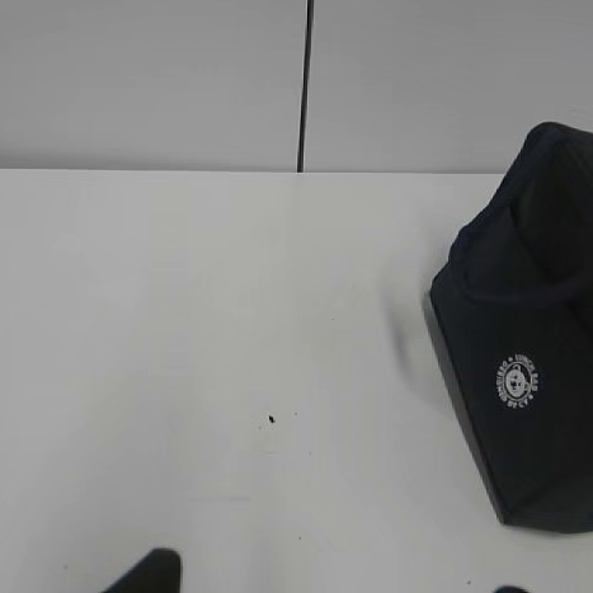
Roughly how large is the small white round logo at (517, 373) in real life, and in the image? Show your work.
True size ≈ 3.2 cm
Edge pixels: (517, 354), (517, 408)
Size in the image = 408 − 354 = 54 px
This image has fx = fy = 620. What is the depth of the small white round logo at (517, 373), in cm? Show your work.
Depth = focal length × true size / size in the image = 620 × 3.2 / 54 = 36.7 cm
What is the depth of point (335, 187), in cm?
65.7
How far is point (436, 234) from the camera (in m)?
0.602
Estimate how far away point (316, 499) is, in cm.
38.7
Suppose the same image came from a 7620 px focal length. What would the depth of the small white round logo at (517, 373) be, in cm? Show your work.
Depth = focal length × true size / size in the image = 7620 × 3.2 / 54 = 451.6 cm
